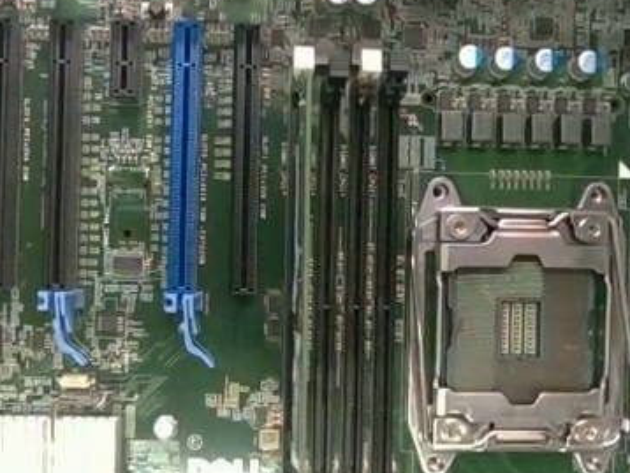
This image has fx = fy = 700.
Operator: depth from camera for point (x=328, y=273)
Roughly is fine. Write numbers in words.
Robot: Twenty-four centimetres
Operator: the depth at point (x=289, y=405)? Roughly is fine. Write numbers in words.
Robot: Twenty-four centimetres
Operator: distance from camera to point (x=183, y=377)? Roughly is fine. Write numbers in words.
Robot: Twenty-four centimetres
